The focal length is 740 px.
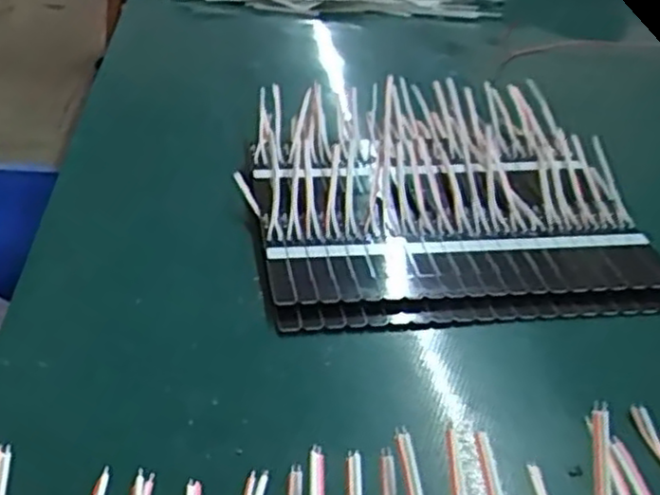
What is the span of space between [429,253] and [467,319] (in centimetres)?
4.1

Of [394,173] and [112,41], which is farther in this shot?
[112,41]

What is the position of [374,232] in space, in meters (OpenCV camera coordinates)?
(0.021, -0.007, 0.351)

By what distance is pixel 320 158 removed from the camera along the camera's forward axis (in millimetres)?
396

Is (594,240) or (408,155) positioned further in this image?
(408,155)

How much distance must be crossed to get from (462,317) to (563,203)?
0.333 feet

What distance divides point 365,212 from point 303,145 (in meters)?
0.060

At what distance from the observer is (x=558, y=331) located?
0.311 m

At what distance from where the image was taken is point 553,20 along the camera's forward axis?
2.274 feet

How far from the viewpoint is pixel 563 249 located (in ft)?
1.132

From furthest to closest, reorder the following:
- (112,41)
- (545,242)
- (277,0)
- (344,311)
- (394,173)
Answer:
(112,41)
(277,0)
(394,173)
(545,242)
(344,311)

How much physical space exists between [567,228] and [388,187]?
8.9 centimetres

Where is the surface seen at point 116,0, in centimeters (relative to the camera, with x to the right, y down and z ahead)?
(-65.2, -75.4, 223.4)

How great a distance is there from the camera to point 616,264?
33.6 cm

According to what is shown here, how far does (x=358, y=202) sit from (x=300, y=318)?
81 mm

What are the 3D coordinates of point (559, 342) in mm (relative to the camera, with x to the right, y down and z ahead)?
(93, 39, 306)

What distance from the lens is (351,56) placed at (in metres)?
0.722

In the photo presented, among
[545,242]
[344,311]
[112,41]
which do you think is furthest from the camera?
[112,41]

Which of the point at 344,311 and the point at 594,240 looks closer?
the point at 344,311

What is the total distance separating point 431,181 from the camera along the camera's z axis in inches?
15.40

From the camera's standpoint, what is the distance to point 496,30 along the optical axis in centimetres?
64.8

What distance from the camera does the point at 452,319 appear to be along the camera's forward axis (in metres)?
0.308

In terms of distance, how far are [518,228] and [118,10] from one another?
221.0 centimetres
